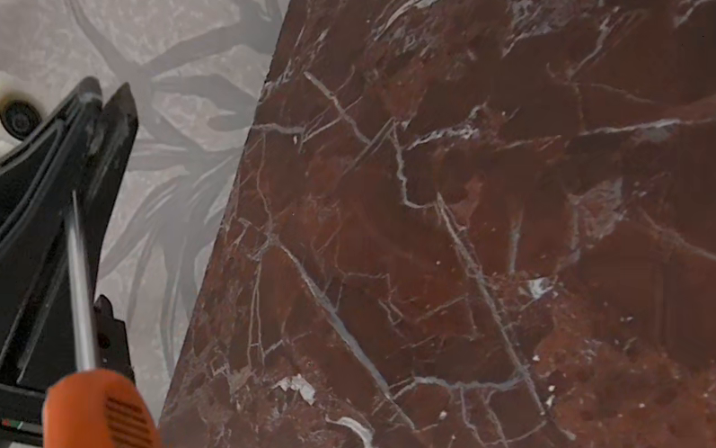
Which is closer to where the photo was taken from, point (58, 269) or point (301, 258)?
point (58, 269)
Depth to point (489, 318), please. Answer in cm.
36.2 cm
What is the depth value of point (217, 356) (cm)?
56.8 cm
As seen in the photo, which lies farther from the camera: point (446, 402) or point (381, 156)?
point (381, 156)
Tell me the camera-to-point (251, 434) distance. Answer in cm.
49.0 cm
